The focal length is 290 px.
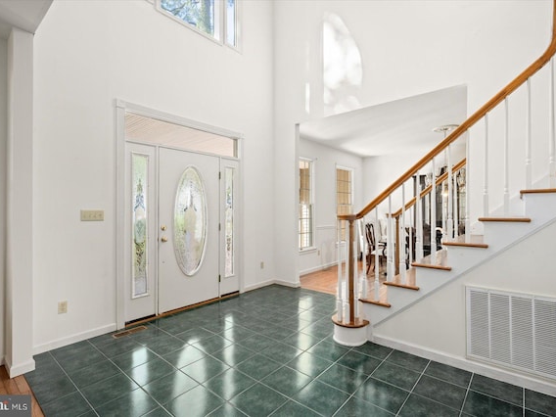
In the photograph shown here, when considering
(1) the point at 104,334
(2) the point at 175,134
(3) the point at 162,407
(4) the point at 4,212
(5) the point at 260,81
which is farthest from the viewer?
(5) the point at 260,81

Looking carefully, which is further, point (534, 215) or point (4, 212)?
point (4, 212)

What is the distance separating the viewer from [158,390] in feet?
6.88

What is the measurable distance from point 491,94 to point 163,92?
12.4 ft

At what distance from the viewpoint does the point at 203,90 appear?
4.07 meters

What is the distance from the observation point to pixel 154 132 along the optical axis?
3.59 meters

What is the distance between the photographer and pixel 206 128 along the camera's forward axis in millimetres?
4083

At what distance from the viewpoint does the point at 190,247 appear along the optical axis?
390 cm

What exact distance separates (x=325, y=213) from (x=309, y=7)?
4024 millimetres

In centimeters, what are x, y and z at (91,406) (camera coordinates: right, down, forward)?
(-124, 132, 192)

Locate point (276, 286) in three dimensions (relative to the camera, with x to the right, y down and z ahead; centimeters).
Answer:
(-3, 133, 495)

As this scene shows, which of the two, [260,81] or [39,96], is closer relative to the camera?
[39,96]

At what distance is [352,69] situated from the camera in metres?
4.18

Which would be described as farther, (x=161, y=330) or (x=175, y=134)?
(x=175, y=134)

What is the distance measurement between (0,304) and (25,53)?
2129mm

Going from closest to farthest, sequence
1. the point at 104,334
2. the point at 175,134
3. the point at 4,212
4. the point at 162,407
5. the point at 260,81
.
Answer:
the point at 162,407, the point at 4,212, the point at 104,334, the point at 175,134, the point at 260,81

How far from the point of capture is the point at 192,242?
3916 millimetres

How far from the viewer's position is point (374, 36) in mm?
3982

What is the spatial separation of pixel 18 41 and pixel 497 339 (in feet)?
14.6

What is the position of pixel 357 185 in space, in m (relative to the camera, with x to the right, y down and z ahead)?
(2.25, -0.65, 8.17)

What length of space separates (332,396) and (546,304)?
1.62 metres

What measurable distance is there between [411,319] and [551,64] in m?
2.25

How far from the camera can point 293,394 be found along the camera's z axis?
80.1 inches
